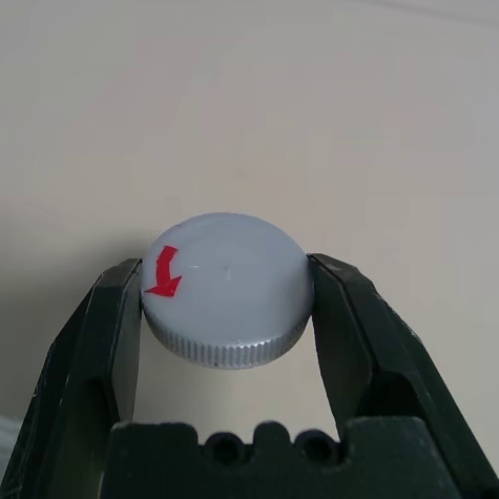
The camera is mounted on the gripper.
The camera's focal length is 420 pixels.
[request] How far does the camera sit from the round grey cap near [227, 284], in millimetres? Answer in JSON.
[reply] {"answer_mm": 113}
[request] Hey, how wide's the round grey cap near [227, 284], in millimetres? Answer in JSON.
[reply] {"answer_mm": 47}
